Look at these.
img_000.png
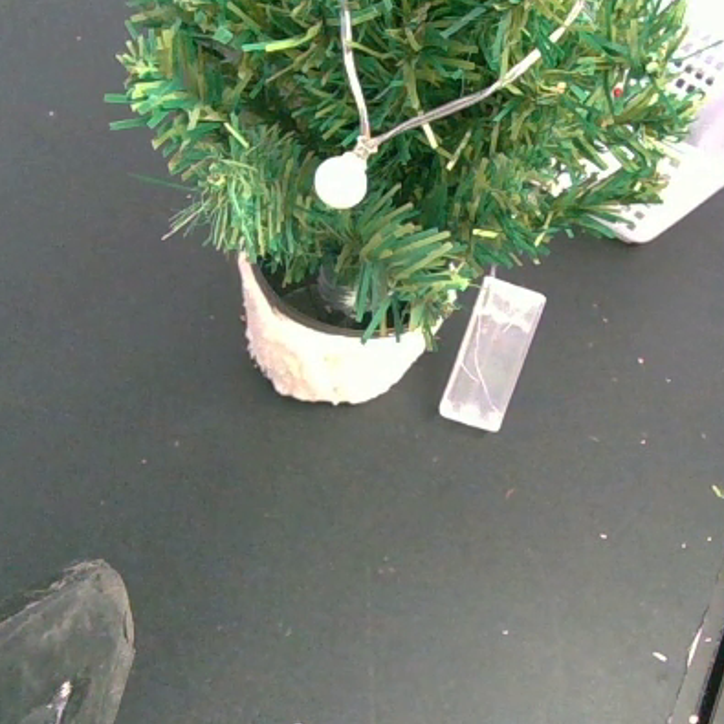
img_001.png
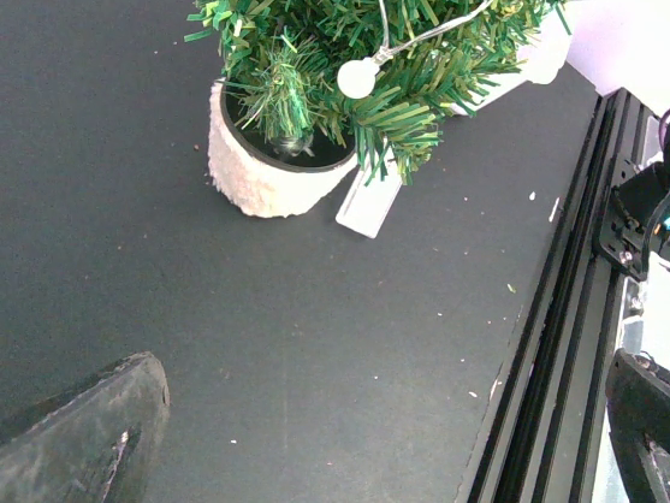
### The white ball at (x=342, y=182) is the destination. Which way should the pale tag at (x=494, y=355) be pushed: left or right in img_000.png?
left

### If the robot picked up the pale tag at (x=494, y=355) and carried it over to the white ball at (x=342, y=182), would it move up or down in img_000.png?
up

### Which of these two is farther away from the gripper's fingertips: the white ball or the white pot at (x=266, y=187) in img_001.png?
the white pot

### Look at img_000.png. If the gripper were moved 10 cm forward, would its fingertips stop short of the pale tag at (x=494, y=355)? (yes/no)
yes

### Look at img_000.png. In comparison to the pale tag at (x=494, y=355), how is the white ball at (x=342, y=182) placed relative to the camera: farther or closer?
closer

